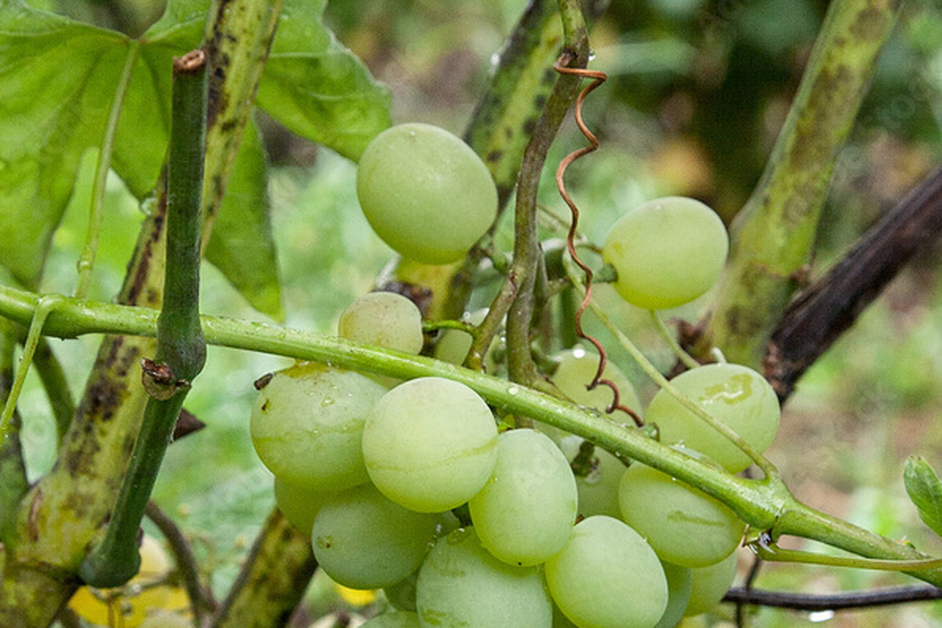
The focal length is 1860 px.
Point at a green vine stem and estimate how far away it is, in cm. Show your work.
Position in the image: (168, 330)
Edge pixels: (125, 581), (205, 56)
Span in the image = √((205 - 125)² + (581 - 56)²) = 531 px
Actual span ≈ 7.6 cm
Distance from the camera = focal length · actual span / span in the image = 1860 · 7.6 / 531 = 26.6 cm
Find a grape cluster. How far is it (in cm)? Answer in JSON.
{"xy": [508, 617], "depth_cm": 27.7}
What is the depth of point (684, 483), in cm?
28.5
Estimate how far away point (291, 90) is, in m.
0.35
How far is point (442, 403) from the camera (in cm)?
26.5
